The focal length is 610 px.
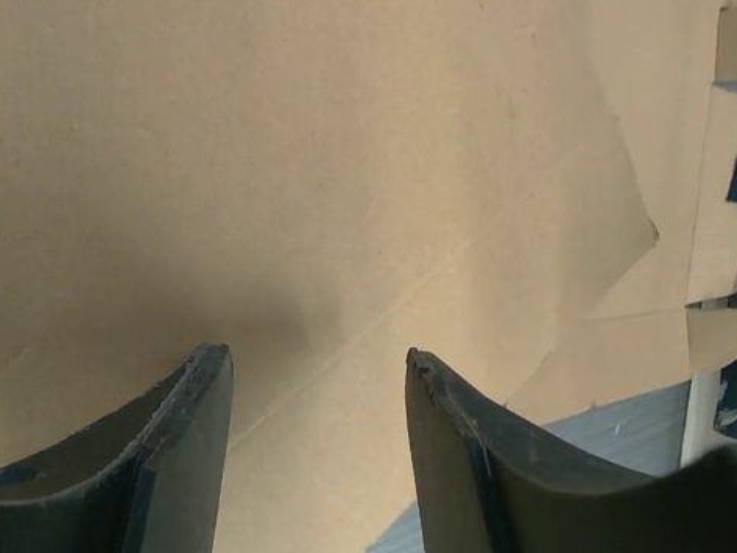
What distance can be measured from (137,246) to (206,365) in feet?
0.12

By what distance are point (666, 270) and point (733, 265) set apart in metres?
0.08

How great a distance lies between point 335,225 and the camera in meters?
0.17

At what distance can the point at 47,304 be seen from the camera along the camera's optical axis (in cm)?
12.7

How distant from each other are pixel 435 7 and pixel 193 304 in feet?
0.39

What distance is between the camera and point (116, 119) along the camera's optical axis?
135 mm

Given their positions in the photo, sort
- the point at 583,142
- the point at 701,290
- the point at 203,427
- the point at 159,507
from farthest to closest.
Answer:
the point at 701,290, the point at 583,142, the point at 203,427, the point at 159,507

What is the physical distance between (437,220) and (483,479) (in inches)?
4.76

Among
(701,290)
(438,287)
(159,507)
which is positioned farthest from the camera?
(701,290)

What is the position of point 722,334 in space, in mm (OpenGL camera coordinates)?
(280, -46, -500)

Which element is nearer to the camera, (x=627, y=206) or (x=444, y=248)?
(x=444, y=248)

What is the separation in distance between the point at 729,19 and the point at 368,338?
467 mm

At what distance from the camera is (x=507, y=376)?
21.3 centimetres

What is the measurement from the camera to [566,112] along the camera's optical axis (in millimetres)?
230

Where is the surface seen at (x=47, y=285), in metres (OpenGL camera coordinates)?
(-0.069, -0.002, -0.127)

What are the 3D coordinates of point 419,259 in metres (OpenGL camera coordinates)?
(0.015, 0.005, -0.187)

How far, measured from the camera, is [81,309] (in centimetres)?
13.1

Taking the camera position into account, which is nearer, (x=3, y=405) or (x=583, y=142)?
(x=3, y=405)

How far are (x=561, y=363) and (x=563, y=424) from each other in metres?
0.07

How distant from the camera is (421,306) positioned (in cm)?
18.8

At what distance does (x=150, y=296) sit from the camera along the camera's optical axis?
5.50 inches

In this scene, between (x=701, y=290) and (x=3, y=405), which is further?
(x=701, y=290)

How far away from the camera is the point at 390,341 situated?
0.18m
